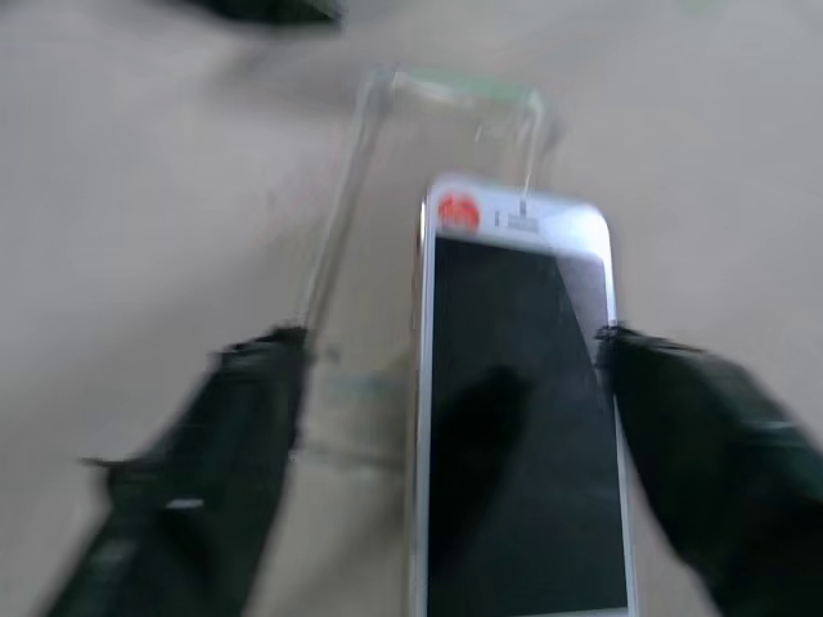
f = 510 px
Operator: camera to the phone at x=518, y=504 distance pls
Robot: About 10.0 centimeters
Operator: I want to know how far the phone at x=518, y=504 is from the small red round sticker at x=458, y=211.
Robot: About 6.7 centimeters
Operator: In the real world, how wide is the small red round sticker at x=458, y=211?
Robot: About 1.0 centimeters
